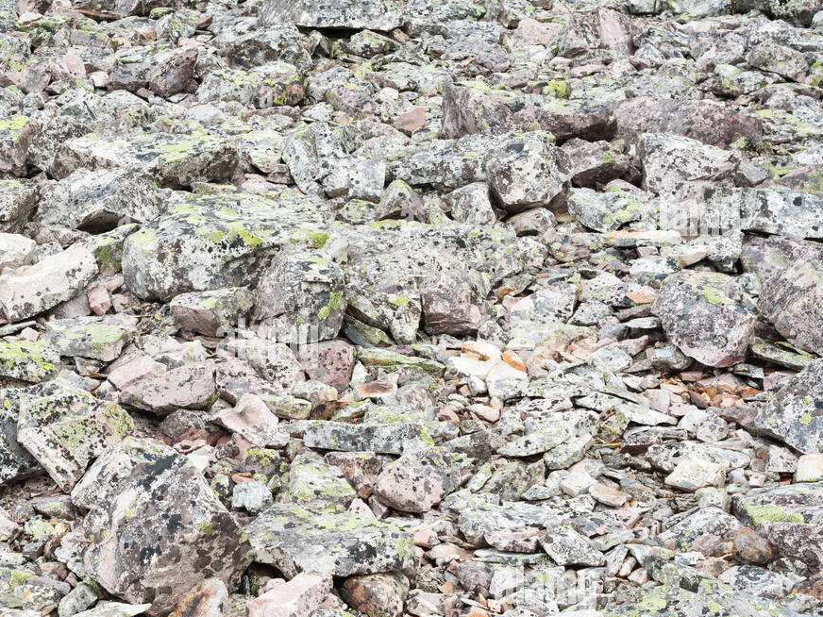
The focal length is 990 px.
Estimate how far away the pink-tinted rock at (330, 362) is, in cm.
478.9
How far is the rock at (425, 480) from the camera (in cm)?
394.7
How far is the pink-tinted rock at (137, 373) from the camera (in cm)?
450.8
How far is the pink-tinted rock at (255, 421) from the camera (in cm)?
425.8
